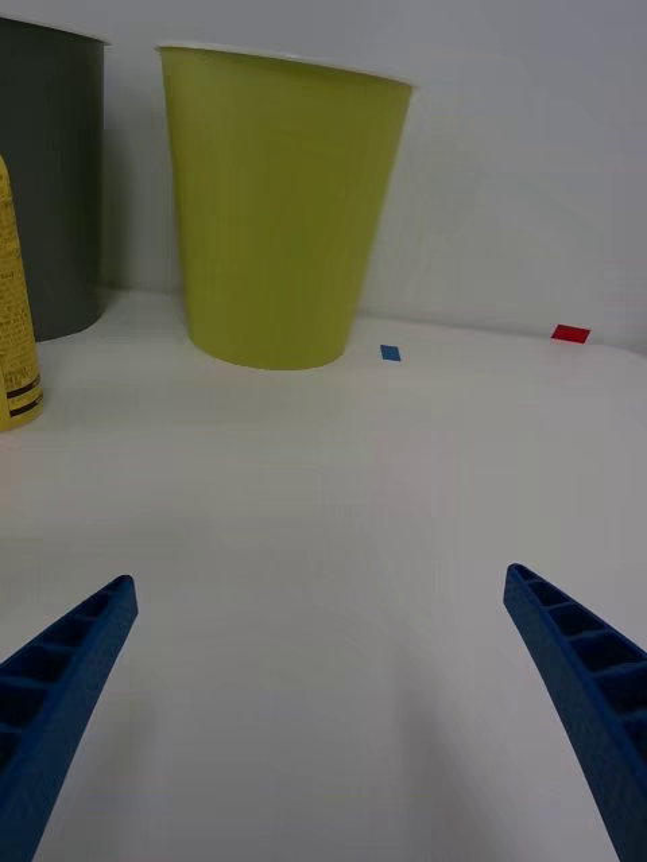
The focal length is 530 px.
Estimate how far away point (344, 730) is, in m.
0.204
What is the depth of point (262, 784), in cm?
18.4
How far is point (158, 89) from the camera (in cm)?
50.2
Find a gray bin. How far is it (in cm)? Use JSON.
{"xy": [46, 190], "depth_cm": 39.9}
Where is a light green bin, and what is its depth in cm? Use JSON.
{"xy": [282, 217], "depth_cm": 39.7}
